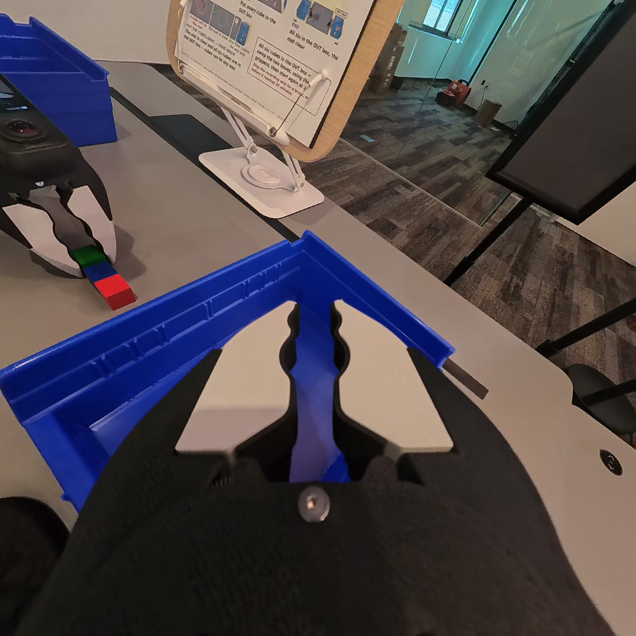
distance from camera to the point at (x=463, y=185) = 2918 mm
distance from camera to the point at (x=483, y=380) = 394 mm
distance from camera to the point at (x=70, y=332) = 279 mm
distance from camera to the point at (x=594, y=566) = 296 mm
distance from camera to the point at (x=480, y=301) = 1733 mm
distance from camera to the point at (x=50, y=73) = 363 mm
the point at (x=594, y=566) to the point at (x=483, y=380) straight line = 217 mm
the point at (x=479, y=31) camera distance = 4900 mm
